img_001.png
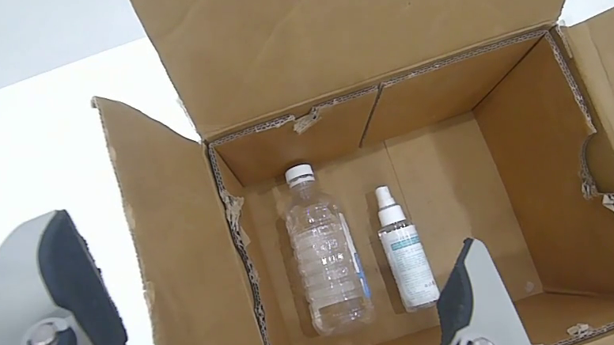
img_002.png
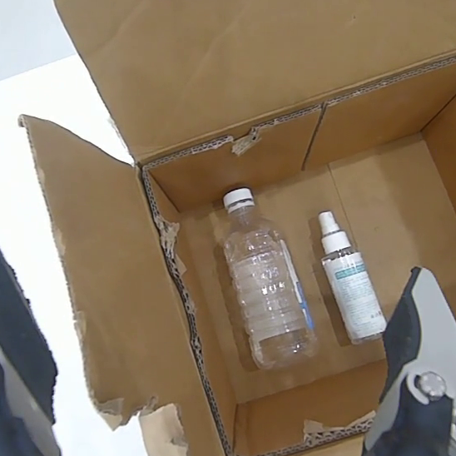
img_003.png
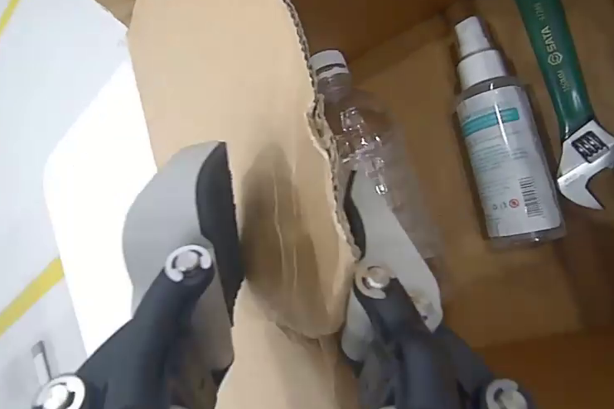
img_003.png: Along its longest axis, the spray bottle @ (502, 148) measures 13.9 cm.
